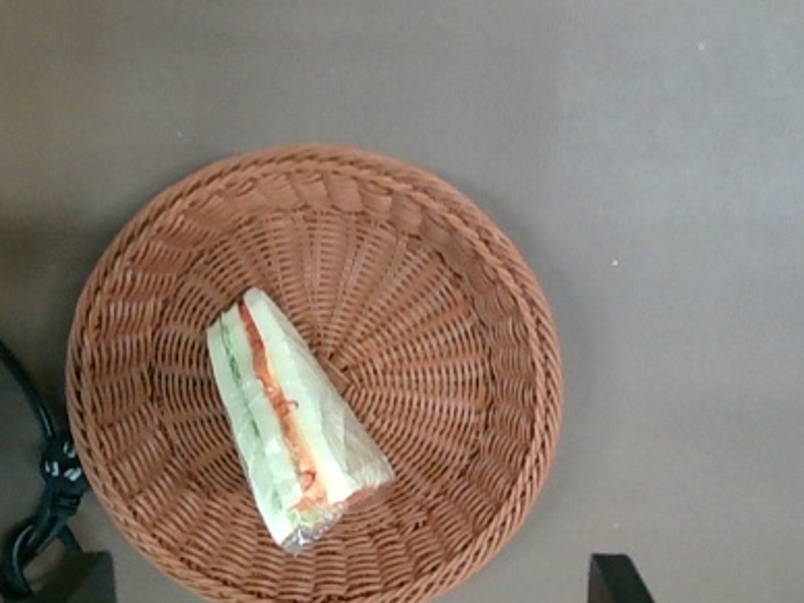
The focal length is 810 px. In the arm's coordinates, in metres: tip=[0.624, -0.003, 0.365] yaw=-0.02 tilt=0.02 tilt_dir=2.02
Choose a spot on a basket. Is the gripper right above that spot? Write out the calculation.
Basket: pixel (419, 307)
Spot straight below the gripper: (401, 312)
Gap right in the picture ≈ 0.011 m
Gap up in the picture ≈ 0.002 m
Picture right, in the arm's axes = (cos(yaw), sin(yaw)) = (cos(-0.02), sin(-0.02)) = (1.000, -0.020)
Picture up, in the arm's axes = (-sin(yaw), cos(yaw)) = (0.020, 1.000)
Move = gap right × picture right + gap up × picture up = 0.011 × (1.000, -0.020) + 0.002 × (0.020, 1.000) = (0.011, 0.002) m
Target = tip + move = (0.624, -0.003) + (0.011, 0.002) = (0.635, -0.001) m
Length of the move = √(0.011² + 0.002²) = 0.011 m
Lined up (within 0.02 m)? 0.011 < 0.02, so yes
